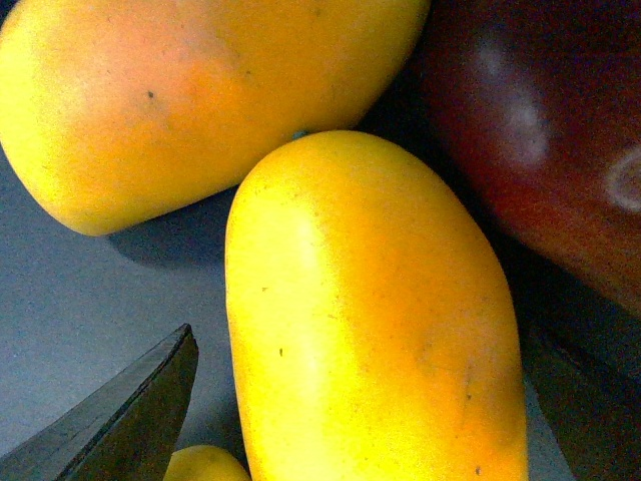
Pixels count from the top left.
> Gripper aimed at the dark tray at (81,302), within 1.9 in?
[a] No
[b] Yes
[a]
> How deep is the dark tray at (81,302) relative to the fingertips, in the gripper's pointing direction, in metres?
0.024 m
